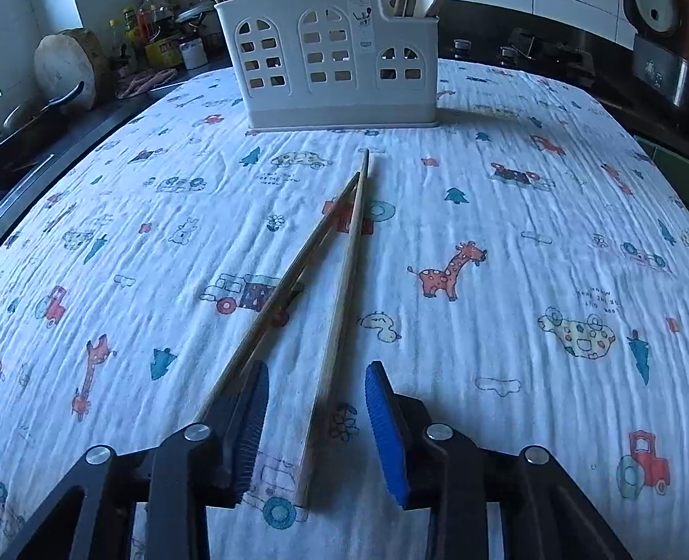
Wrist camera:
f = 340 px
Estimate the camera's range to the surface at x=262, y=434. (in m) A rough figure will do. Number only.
0.13

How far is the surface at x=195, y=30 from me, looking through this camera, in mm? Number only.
665

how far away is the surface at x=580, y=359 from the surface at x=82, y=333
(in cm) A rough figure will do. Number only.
29

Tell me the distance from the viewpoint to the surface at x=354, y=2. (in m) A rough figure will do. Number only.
0.20

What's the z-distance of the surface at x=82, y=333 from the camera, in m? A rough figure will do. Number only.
0.16

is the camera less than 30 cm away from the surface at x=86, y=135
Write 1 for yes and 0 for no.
0

